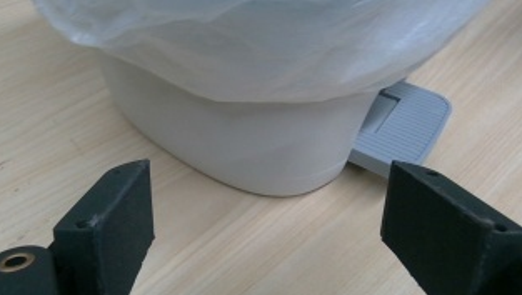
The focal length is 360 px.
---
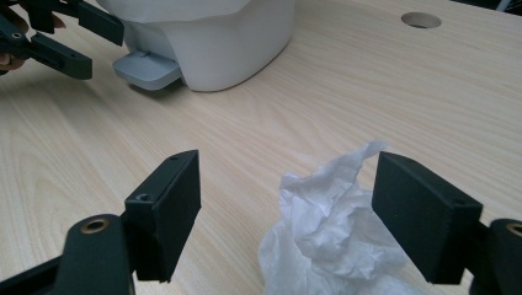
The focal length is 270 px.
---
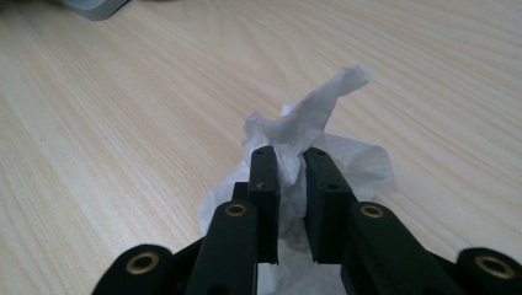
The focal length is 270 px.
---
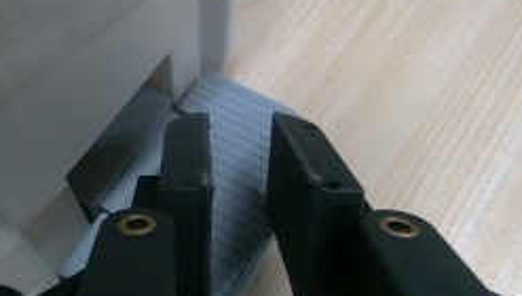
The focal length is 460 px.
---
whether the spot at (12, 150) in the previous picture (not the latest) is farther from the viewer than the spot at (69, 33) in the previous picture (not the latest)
Nope.
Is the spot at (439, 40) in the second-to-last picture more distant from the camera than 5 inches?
Yep.
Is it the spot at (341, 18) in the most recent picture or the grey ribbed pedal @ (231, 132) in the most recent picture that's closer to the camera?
grey ribbed pedal @ (231, 132) in the most recent picture
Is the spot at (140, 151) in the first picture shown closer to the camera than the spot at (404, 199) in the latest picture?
Nope.
